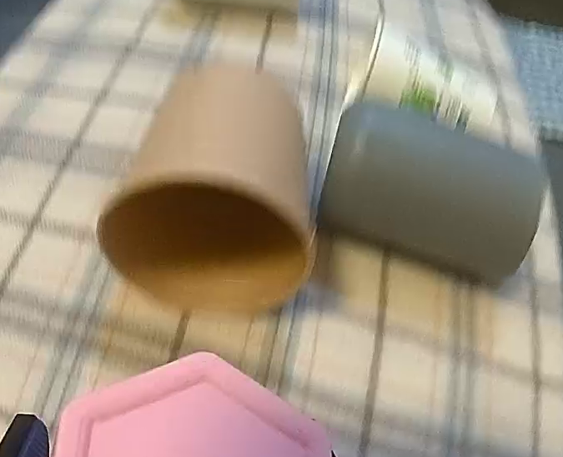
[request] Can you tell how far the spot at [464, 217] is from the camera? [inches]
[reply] 9.1
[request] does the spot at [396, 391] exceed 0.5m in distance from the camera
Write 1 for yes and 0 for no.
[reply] 0
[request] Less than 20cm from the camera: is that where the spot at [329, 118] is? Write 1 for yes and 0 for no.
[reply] 0
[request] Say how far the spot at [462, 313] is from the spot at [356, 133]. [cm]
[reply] 10.9
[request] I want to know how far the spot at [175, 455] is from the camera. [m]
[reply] 0.078
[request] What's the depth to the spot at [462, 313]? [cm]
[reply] 25.9
